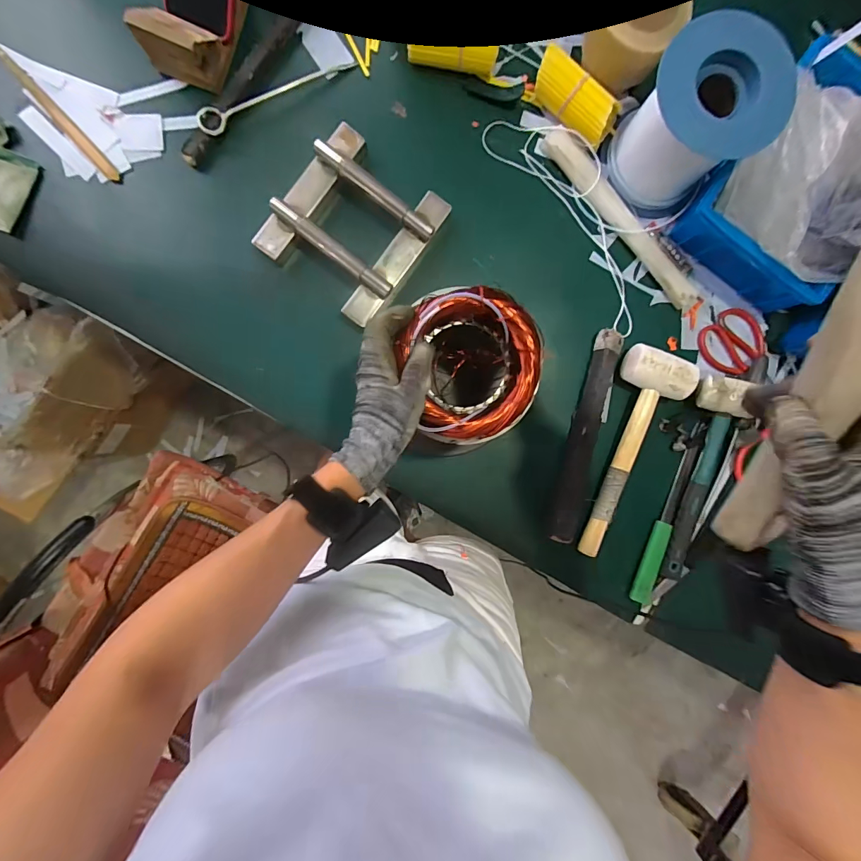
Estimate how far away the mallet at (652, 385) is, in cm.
54.3
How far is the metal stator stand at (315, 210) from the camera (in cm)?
52.4
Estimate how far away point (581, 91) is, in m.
0.514
